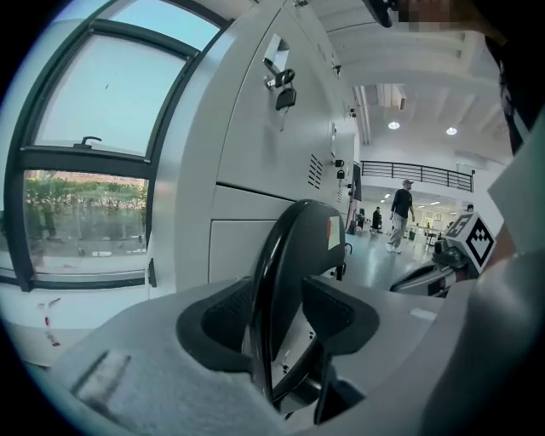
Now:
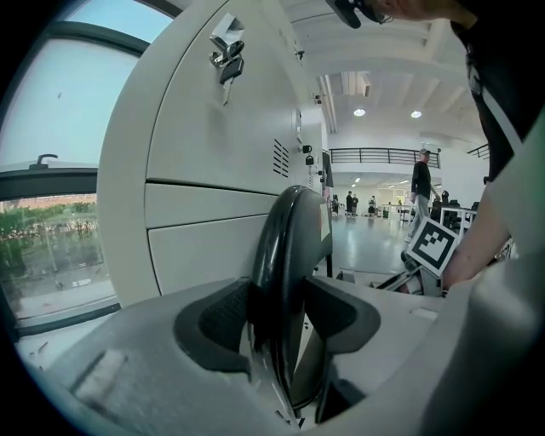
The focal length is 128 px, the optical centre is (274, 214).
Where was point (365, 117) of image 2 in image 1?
[400, 131]
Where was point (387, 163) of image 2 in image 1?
[418, 181]
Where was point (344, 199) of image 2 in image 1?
[371, 215]
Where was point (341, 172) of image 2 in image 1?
[371, 186]
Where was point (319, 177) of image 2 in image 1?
[348, 190]
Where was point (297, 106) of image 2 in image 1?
[332, 121]
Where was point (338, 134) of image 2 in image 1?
[371, 146]
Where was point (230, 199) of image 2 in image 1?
[272, 204]
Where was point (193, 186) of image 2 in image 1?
[248, 191]
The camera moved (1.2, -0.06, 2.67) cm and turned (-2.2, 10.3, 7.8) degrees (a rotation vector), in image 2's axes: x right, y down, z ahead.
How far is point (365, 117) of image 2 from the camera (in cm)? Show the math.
Same point in image 1: (400, 131)
Lens distortion: too large to triangulate
Depth by eye ≈ 489.1 cm
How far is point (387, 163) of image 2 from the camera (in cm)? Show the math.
Same point in image 1: (418, 181)
Lens distortion: too large to triangulate
Depth by eye ≈ 501.7 cm
